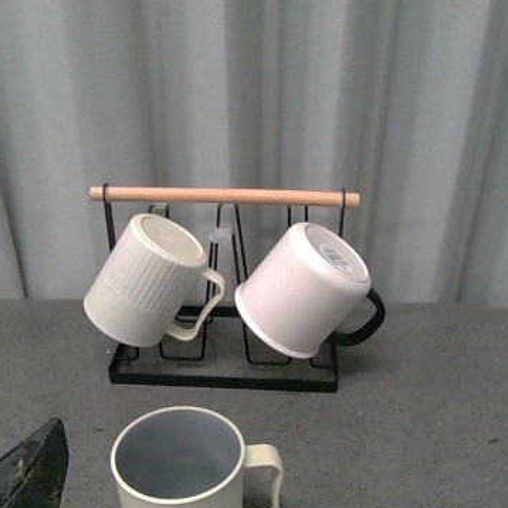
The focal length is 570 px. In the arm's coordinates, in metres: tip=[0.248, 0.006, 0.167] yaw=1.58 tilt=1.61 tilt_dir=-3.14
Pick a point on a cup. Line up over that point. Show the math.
Cup: at (189, 500)
Where the gripper would land: below the picture
Gap right in the picture ≈ -0.043 m
Gap up in the picture ≈ 0.154 m
Picture right, in the arm's axes = (cos(yaw), sin(yaw)) = (cos(1.58), sin(1.58)) = (-0.009, 1.000)
Picture up, in the arm's axes = (-sin(yaw), cos(yaw)) = (-1.000, -0.009)
Move = gap right × picture right + gap up × picture up = -0.043 × (-0.009, 1.000) + 0.154 × (-1.000, -0.009) = (-0.154, -0.044) m
Goal = tip + move = (0.248, 0.006) + (-0.154, -0.044) = (0.094, -0.038) m
Length of the move = √((-0.154)² + (-0.044)²) = 0.160 m
Lined up before moving (within 0.02 m)? 0.160 ≥ 0.02, so no
